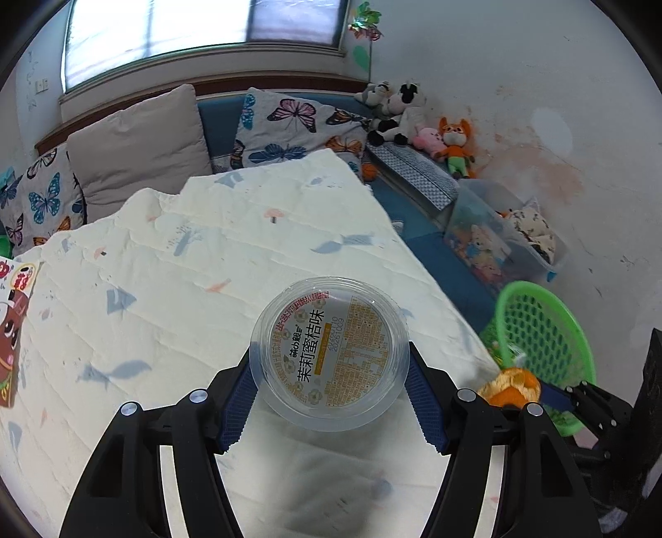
How far away does the beige pillow @ (x=137, y=145) sit from the point where this was shot?
Options: 1103 mm | 634 mm
634 mm

From this vantage point, how far off is the white quilt @ (x=186, y=298)?
Options: 243 mm | 125 mm
243 mm

Check which of the spot at pixel (x=312, y=400) and the basket @ (x=542, y=323) is farther from the camera.
Options: the spot at pixel (x=312, y=400) | the basket @ (x=542, y=323)
the basket @ (x=542, y=323)

